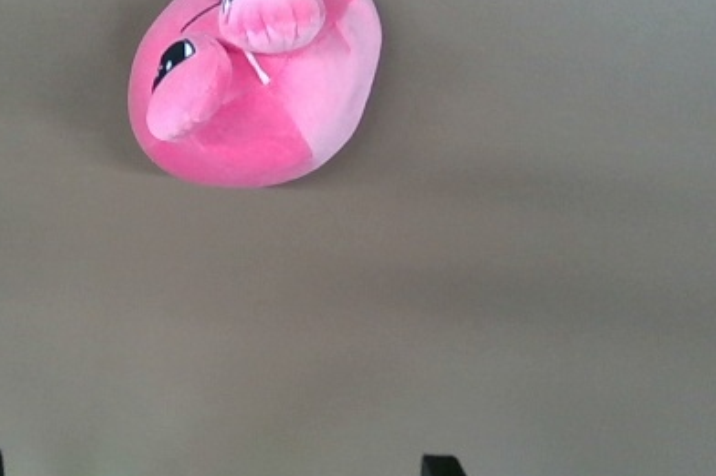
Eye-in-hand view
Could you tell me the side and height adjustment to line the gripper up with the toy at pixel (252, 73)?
Right: 0.2 in, up: 4.4 in
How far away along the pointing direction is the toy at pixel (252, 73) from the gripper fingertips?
9.9 in
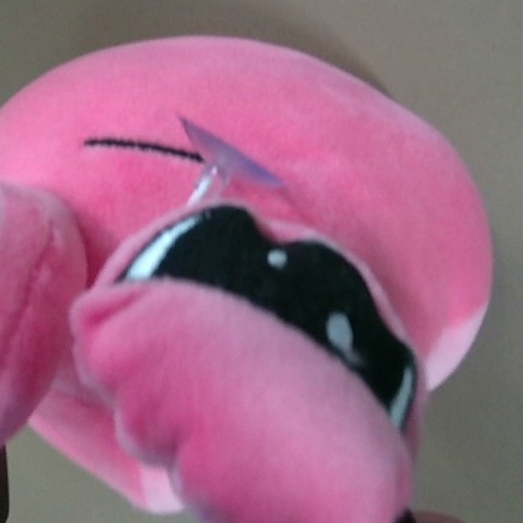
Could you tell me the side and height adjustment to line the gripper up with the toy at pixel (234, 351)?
Right: 0.5 in, up: 2.2 in
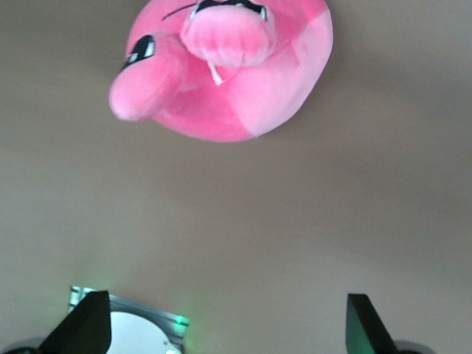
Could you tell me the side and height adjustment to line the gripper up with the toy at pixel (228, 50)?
Left: 0.2 in, up: 4.4 in
